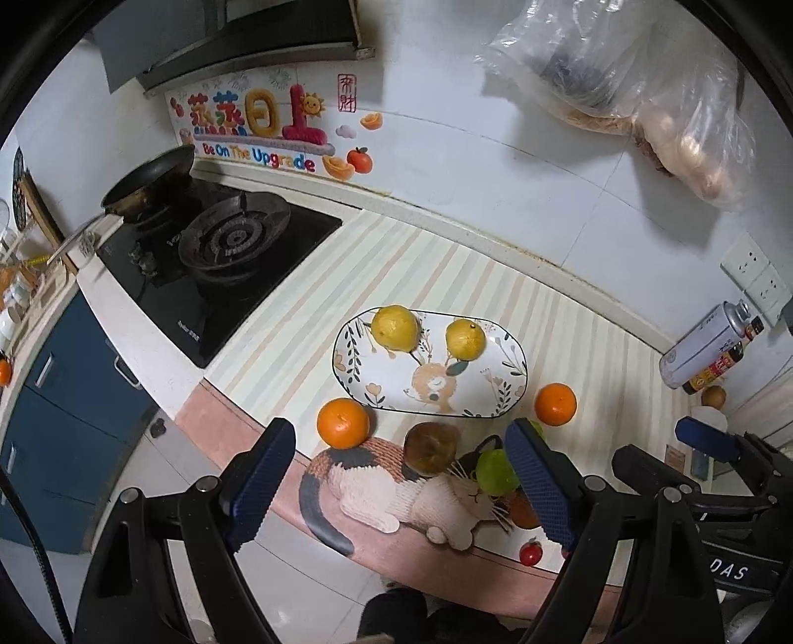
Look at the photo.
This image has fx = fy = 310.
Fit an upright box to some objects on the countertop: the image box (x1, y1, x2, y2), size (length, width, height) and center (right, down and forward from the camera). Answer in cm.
- red cherry tomato: [519, 541, 543, 567], [3.4, 2.6, 2.4], [17.1, 29.5, 27.8] cm
- orange fruit: [317, 398, 370, 449], [6.1, 5.4, 4.7], [-6.6, 13.0, 35.9] cm
- orange fruit: [534, 383, 577, 427], [5.7, 5.6, 4.8], [22.3, 12.1, 38.5] cm

